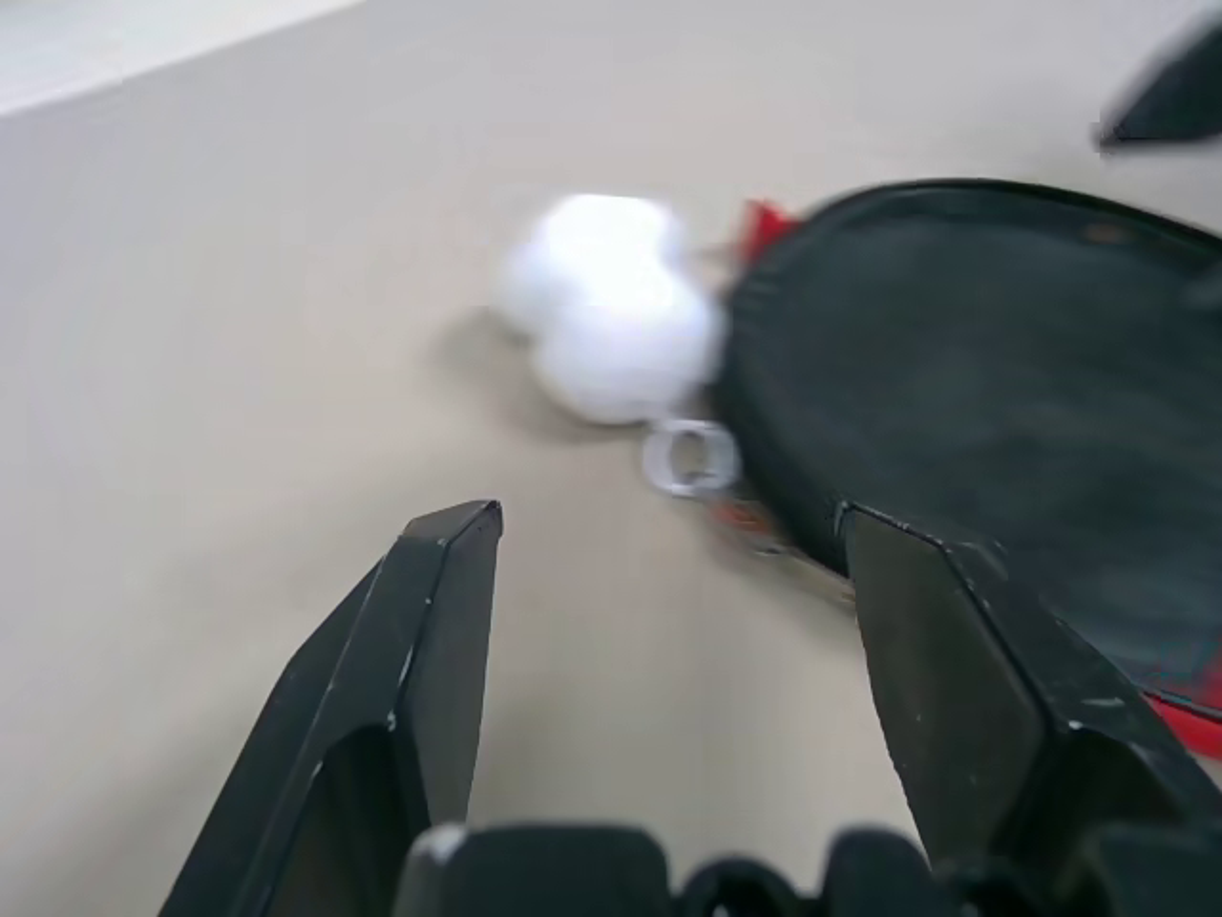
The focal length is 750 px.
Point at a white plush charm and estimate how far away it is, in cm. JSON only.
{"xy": [625, 333], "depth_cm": 16.8}
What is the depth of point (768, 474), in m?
0.16
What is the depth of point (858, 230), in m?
0.22
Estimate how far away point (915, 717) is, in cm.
7.9
